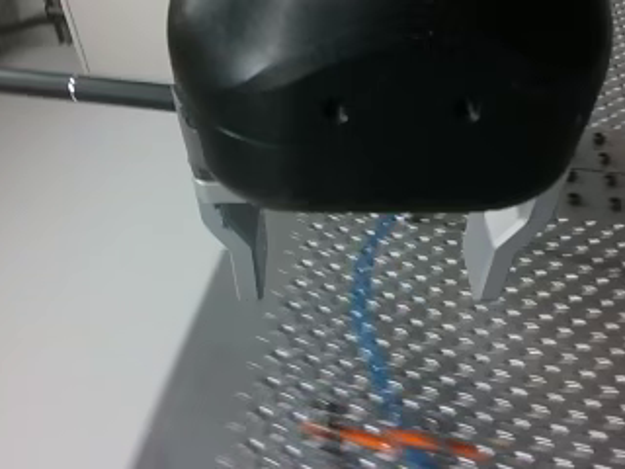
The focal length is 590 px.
Prompt: Please report how much more distance separates the camera from pixel (577, 225) than from pixel (311, 401).
[a] 0.11 m
[b] 0.06 m
Response: [a] 0.11 m

Prompt: I wonder if pixel (598, 421) is further away from the camera than pixel (20, 104).
[a] No
[b] Yes
Response: [a] No

Prompt: Which is closest to the camera between pixel (575, 213) and pixel (26, 124)?
[a] pixel (26, 124)
[b] pixel (575, 213)
Response: [b] pixel (575, 213)

